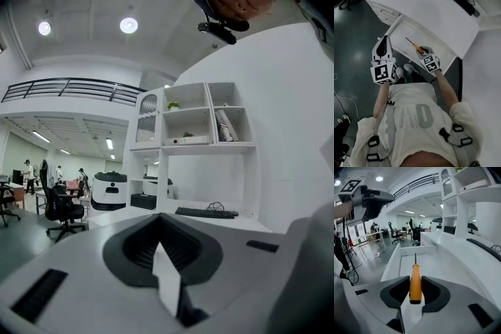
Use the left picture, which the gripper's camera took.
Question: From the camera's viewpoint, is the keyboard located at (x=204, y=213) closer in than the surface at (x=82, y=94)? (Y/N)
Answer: Y.

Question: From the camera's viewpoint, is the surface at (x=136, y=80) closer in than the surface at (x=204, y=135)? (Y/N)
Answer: N.

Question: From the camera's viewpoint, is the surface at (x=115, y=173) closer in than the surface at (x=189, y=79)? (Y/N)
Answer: Y.

